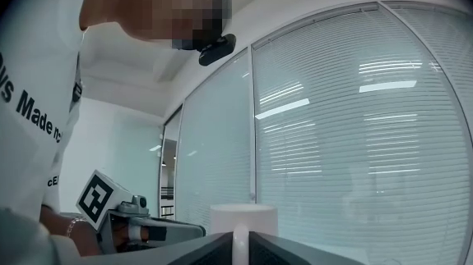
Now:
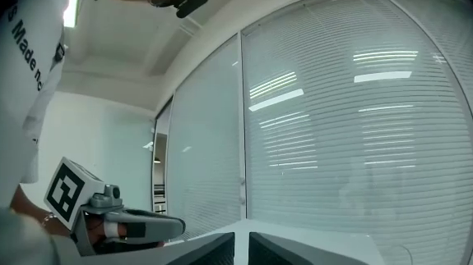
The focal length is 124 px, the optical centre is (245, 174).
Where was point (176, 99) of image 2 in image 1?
[186, 108]
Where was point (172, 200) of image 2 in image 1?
[180, 204]
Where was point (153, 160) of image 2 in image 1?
[161, 164]
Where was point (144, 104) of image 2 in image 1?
[153, 111]
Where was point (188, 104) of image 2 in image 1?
[198, 115]
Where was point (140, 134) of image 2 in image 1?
[148, 139]
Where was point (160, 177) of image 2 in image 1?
[166, 179]
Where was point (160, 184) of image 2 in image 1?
[166, 186]
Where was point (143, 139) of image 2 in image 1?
[151, 143]
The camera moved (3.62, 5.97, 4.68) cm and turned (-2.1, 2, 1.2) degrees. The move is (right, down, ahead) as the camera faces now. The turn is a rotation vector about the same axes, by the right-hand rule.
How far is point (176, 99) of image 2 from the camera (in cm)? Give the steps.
In image 1: (186, 108)
Lens distortion: too large to triangulate
Estimated depth: about 144.9 cm
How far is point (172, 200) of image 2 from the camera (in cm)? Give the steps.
In image 1: (180, 204)
Lens distortion: too large to triangulate
Estimated depth: about 133.0 cm
